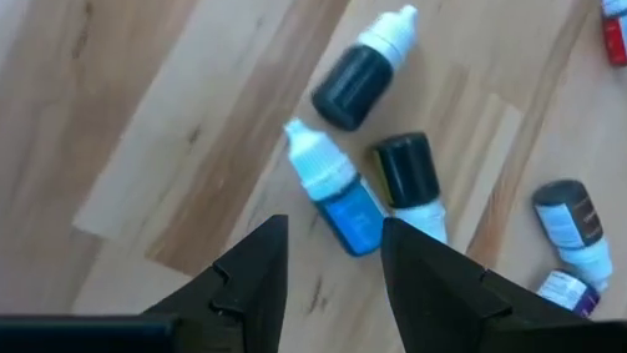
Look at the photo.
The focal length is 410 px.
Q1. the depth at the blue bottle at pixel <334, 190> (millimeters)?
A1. Approximately 128 millimeters.

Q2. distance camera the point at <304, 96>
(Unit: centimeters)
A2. About 14.0 centimeters from the camera.

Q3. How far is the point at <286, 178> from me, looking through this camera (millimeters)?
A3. Maybe 139 millimeters.

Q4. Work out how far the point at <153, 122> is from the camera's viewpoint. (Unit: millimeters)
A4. Approximately 124 millimeters.

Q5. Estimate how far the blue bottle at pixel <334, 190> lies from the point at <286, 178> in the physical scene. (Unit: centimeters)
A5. Estimated: 2.0 centimeters.

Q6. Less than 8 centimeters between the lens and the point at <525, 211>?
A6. no

